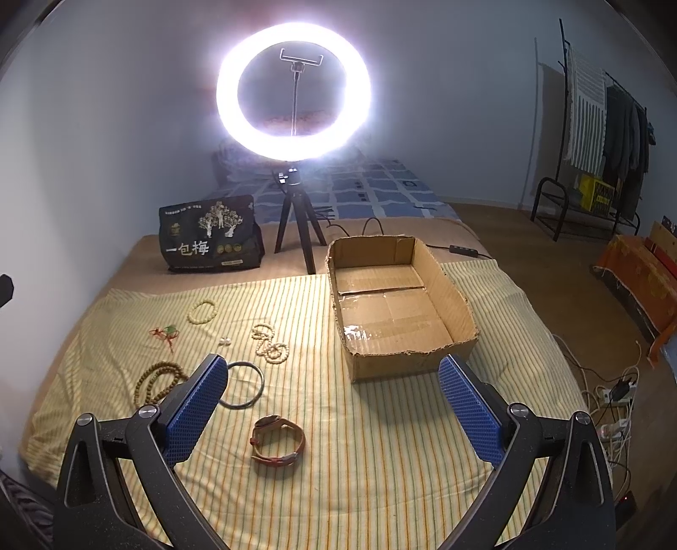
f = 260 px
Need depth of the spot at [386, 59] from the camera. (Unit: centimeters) About 118 cm.
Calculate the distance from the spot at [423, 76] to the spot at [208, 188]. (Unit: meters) About 1.48 m.
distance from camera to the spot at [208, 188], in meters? About 1.10 m.
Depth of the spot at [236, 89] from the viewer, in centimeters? About 31 cm.
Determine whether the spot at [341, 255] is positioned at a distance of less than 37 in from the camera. Yes.
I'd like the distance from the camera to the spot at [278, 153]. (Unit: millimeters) About 406 mm.
